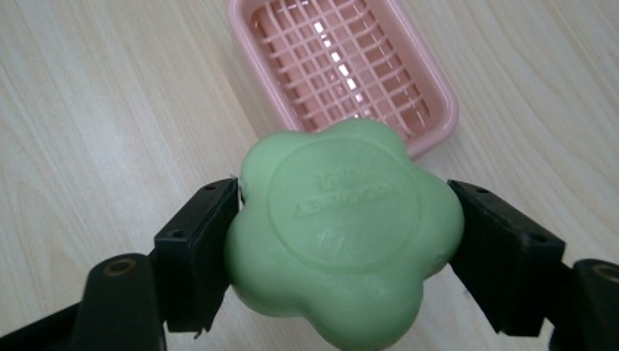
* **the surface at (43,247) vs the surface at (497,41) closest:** the surface at (43,247)
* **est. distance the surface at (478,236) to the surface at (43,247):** 21.0 centimetres
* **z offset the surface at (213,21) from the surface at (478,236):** 11.9 centimetres
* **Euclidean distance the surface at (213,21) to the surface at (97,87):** 8.0 centimetres
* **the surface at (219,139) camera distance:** 18.5 centimetres
